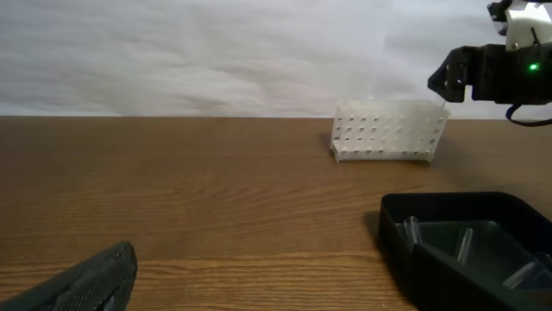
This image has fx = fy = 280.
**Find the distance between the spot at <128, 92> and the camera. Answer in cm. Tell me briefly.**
Close to 58.6 centimeters.

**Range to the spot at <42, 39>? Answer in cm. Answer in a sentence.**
The depth is 52.3 centimeters.

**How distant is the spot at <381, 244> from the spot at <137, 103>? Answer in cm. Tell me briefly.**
About 54.4 centimeters.

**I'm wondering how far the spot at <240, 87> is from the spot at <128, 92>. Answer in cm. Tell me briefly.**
Just about 23.6 centimeters.

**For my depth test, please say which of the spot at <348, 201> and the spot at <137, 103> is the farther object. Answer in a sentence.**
My answer is the spot at <137, 103>.

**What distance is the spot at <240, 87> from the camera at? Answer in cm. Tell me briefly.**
Close to 59.9 centimeters.

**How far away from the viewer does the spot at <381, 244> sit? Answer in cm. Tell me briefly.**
32.8 centimeters.

